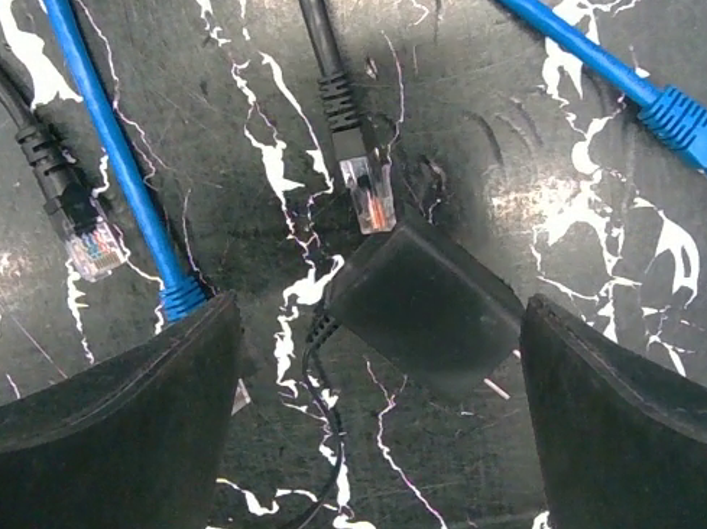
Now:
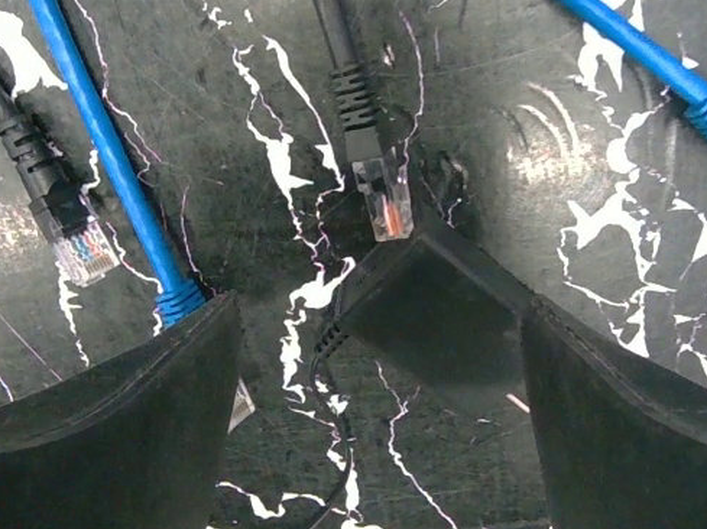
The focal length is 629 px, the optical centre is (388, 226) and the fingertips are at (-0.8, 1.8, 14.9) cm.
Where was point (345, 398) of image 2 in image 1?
[336, 393]
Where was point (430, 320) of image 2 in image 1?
[412, 307]
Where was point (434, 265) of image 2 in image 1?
[415, 254]
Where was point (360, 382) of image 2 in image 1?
[350, 376]
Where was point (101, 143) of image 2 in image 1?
[111, 149]
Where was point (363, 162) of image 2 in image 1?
[349, 160]
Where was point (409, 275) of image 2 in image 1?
[392, 264]
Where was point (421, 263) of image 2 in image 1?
[403, 253]
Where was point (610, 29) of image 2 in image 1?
[568, 41]
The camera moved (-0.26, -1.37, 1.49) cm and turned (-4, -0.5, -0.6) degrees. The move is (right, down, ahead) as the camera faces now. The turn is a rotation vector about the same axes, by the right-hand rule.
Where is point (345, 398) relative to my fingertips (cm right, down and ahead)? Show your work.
In image 1: (336, 393)
Lens distortion: small
With the camera's turn undone = (336, 393) rotated by (4, 0.5, 0.6) degrees = (341, 346)
Disparity in y = 346 - 398 = -52 px
Pixels from centre = 346 - 226 = 120 px
Depth = (focal length * move down - pixels from centre * move ahead) / disparity = (629 * (-1.37) - 120 * 1.49) / (-52) = (-861.73 - 178.8) / (-52) = -1040.53 / (-52) = 20.0 cm
Right of the camera = (x - centre x) * depth / focal length = (345 - 388) * 20.0 / 629 = -1.4 cm
Down from the camera = (y - centre y) * depth / focal length = (398 - 226) * 20.0 / 629 = 5.5 cm
From the fingertips = (right, down, depth) - fingertips = (-1.4, 5.5, 20.0) - (-0.8, 1.8, 14.9) = (-0.6, 3.7, 5.1) cm
Would closing now pinch that exact spot? no
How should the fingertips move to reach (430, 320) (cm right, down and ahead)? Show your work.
In image 1: (412, 307)
Lens distortion: small
With the camera's turn undone = (412, 307) rotated by (4, 0.5, 0.6) degrees = (417, 263)
Disparity in y = 263 - 320 = -57 px
Pixels from centre = 263 - 226 = 37 px
Depth = (focal length * move down - pixels from centre * move ahead) / disparity = (629 * (-1.37) - 37 * 1.49) / (-57) = (-861.73 - 55.13) / (-57) = -916.86 / (-57) = 16.1 cm
Right of the camera = (x - centre x) * depth / focal length = (430 - 388) * 16.1 / 629 = 1.1 cm
Down from the camera = (y - centre y) * depth / focal length = (320 - 226) * 16.1 / 629 = 2.4 cm
From the fingertips = (right, down, depth) - fingertips = (1.1, 2.4, 16.1) - (-0.8, 1.8, 14.9) = (1.9, 0.6, 1.2) cm
Would closing now pinch that exact spot? maybe
